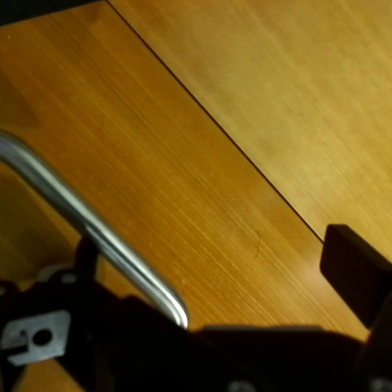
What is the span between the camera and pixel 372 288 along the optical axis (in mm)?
137

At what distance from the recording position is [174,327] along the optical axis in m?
0.09

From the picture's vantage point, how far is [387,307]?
10.2 cm

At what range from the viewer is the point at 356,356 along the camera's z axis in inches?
3.42

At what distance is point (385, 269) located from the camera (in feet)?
0.44

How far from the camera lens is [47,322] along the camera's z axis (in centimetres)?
10.8

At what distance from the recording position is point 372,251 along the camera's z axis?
14.2 cm

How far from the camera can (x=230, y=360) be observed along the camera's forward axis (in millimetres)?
76
